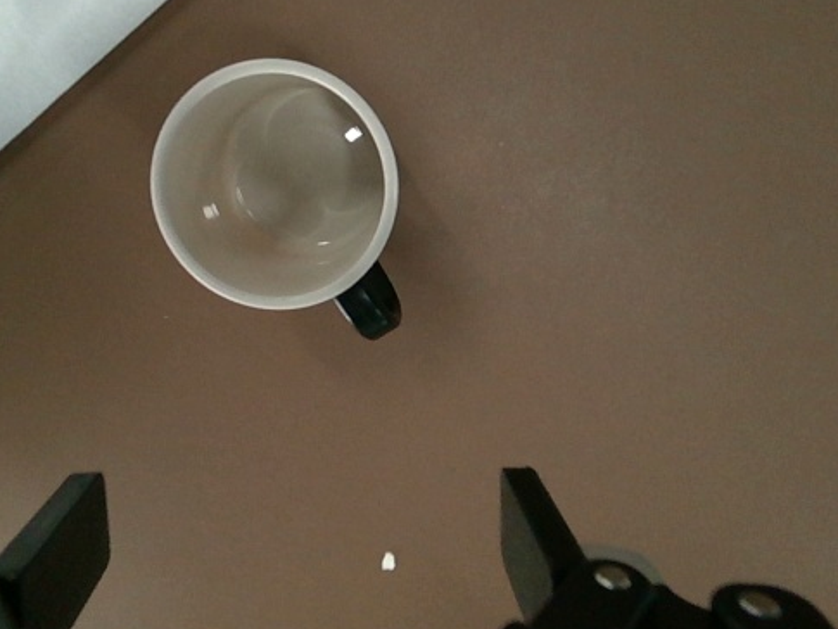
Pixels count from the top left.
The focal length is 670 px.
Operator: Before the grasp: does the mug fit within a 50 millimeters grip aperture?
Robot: no
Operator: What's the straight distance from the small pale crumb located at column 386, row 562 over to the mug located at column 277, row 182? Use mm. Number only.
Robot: 215
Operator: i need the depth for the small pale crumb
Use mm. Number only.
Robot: 365
